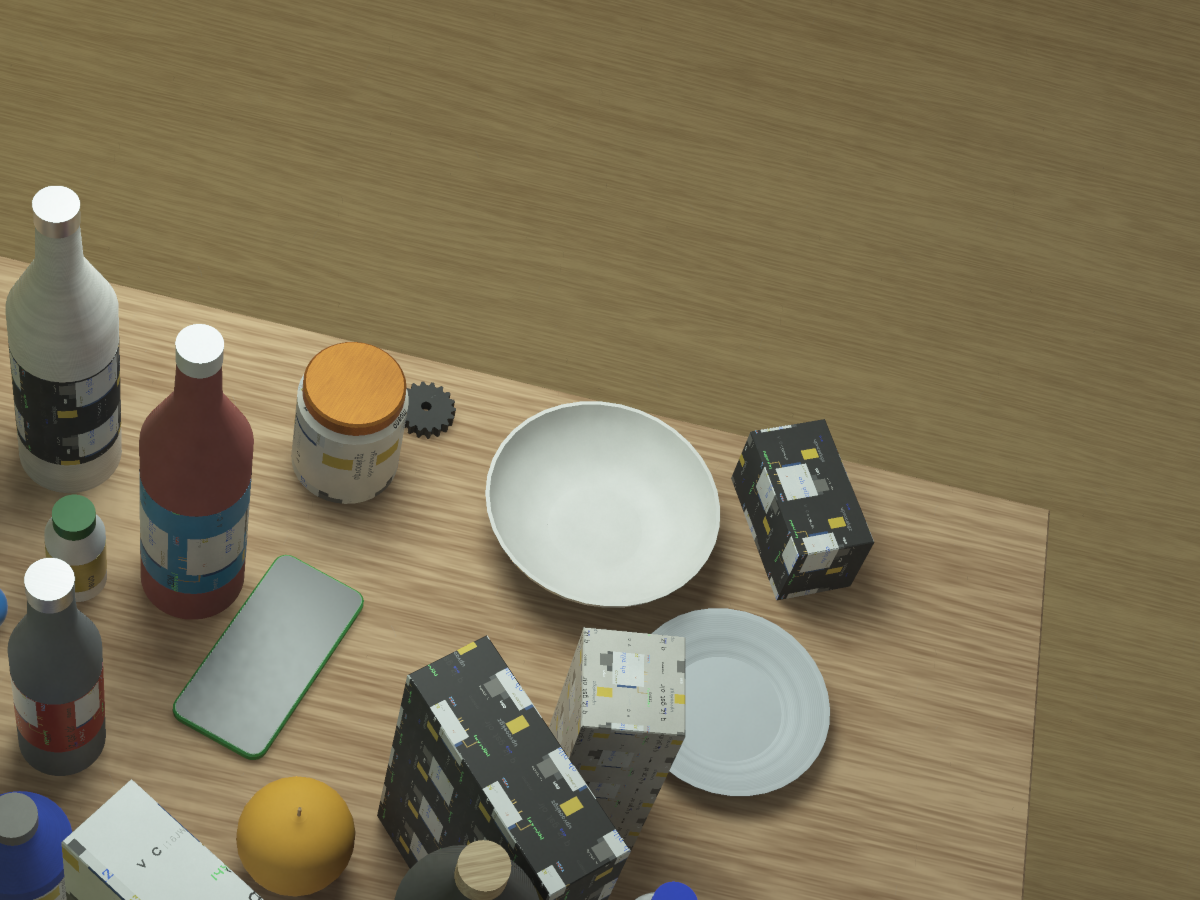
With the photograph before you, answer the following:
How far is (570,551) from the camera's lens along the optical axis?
1701 millimetres

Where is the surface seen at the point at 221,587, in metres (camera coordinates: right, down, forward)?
(-0.273, 0.099, 1.595)

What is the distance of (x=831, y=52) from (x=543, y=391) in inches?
53.76

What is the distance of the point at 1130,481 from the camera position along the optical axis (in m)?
2.703

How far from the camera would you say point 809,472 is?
1696 mm

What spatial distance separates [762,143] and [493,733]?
5.439 ft

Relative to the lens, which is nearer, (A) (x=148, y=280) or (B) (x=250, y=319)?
(B) (x=250, y=319)

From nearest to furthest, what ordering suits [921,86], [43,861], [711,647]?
[43,861] → [711,647] → [921,86]

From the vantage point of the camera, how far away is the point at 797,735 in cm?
164.2

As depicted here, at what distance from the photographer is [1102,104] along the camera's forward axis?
9.965 ft

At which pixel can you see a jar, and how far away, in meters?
(349, 422), 1.603 meters

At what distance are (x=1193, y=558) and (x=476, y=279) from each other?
0.929m

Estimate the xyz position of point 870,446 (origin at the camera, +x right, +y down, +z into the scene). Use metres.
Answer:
(0.326, -0.004, 2.665)

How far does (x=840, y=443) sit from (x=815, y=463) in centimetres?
96.6

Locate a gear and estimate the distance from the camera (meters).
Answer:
(435, 406), 1.743 meters

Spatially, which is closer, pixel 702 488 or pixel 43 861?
pixel 43 861

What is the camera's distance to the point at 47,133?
8.878ft

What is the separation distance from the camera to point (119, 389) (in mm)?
1606

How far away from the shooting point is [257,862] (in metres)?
1.475
